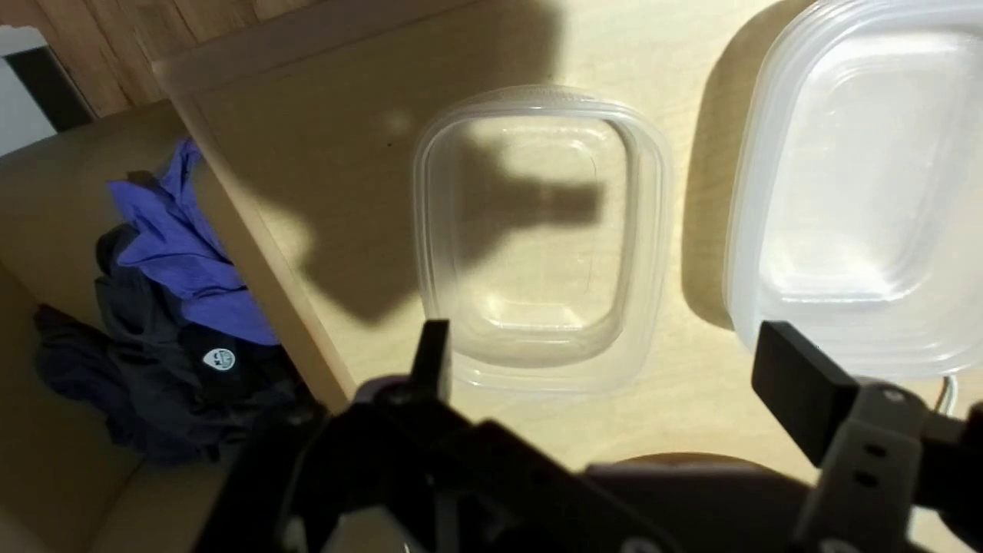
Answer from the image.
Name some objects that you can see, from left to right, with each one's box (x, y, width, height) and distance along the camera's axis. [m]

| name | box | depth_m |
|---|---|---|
| black cloth | [35, 305, 168, 160] | 0.817 |
| black cloth | [96, 225, 207, 232] | 0.718 |
| purple cloth | [108, 138, 171, 207] | 0.630 |
| clear plastic container | [414, 86, 258, 306] | 0.389 |
| clear plastic container | [724, 0, 259, 379] | 0.366 |

